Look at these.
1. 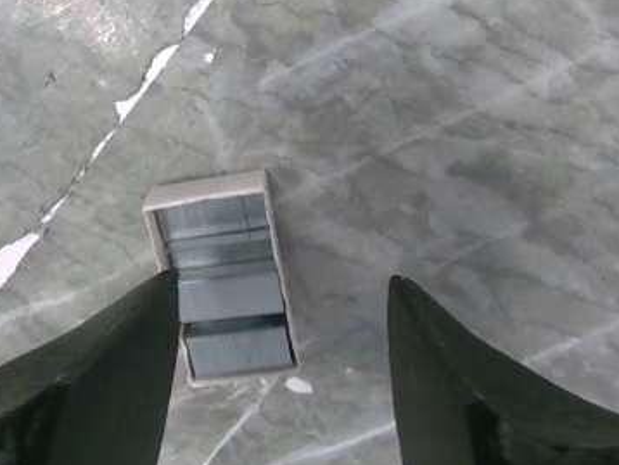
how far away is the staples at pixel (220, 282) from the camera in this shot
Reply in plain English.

In camera coordinates, the staples at pixel (220, 282) has a depth of 6.8 inches.

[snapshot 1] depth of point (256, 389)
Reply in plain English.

The distance from the camera to point (256, 389) is 7.9 inches.

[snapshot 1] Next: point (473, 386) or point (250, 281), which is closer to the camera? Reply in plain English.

Depth-wise, of point (473, 386) and point (250, 281), the nearer is point (473, 386).

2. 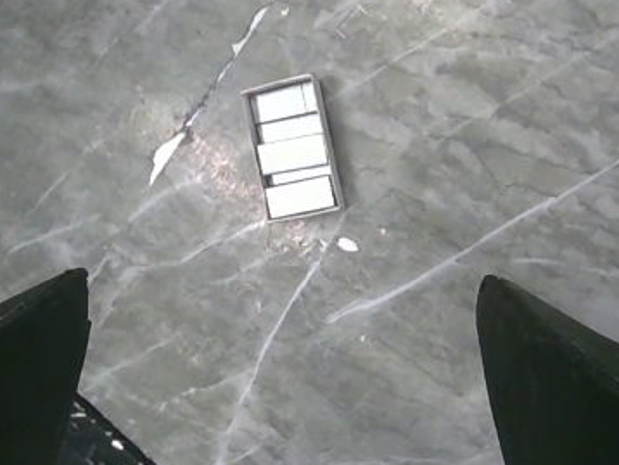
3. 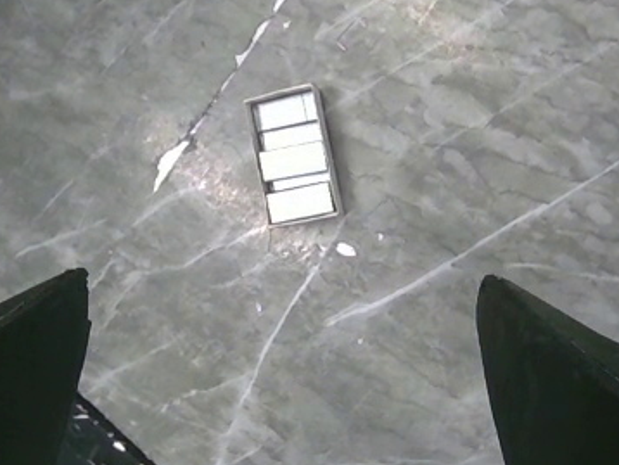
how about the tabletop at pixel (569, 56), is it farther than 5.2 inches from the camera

Yes

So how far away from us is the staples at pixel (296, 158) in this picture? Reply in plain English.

From where the picture was taken, the staples at pixel (296, 158) is about 10.8 inches away.

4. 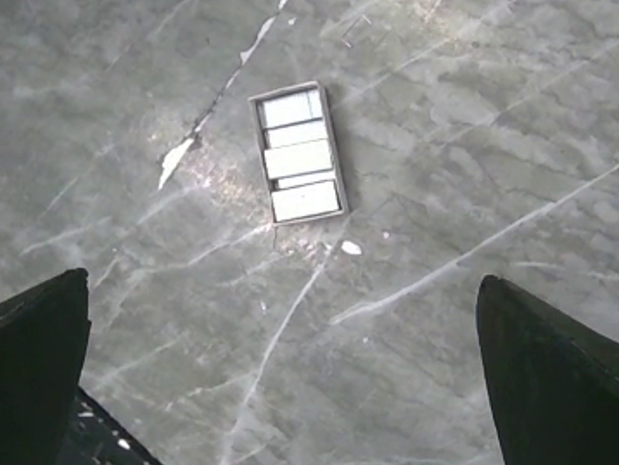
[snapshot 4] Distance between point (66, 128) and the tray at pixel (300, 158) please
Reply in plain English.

Measured in 3D, the distance from point (66, 128) to the tray at pixel (300, 158) is 4.6 inches.

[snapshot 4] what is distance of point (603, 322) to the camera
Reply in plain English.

The distance between the lens and point (603, 322) is 10.1 inches.

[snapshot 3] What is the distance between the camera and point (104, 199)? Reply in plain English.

Point (104, 199) sits 12.2 inches from the camera.

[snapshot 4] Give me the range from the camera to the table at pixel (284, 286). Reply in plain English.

The distance between the lens and the table at pixel (284, 286) is 11.4 inches.

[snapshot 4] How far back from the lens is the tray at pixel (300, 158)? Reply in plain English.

Measured from the camera, the tray at pixel (300, 158) is 10.7 inches away.

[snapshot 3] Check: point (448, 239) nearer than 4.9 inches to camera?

No

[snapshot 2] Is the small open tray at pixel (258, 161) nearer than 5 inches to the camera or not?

No

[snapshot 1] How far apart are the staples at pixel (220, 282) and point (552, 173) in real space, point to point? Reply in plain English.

The staples at pixel (220, 282) and point (552, 173) are 3.5 inches apart.

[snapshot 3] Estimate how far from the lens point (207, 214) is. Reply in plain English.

The camera is separated from point (207, 214) by 11.7 inches.

